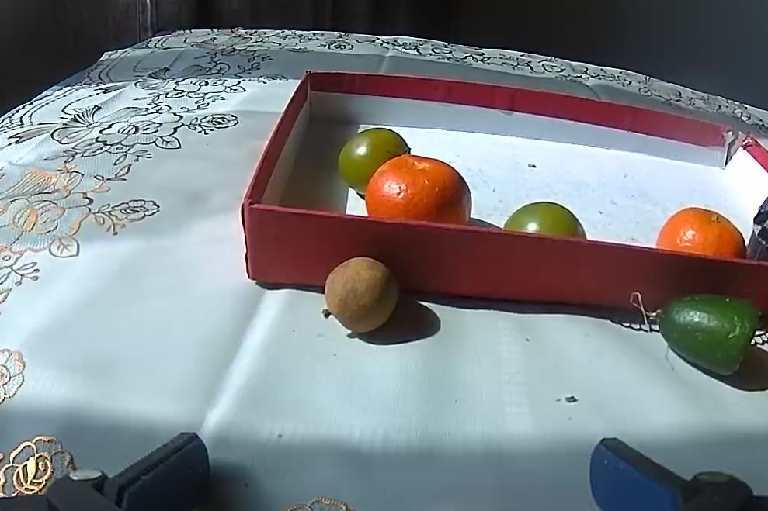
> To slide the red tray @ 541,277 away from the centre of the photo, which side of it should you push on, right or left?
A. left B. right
A
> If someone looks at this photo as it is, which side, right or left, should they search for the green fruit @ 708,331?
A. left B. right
B
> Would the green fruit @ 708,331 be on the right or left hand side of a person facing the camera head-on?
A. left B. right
A
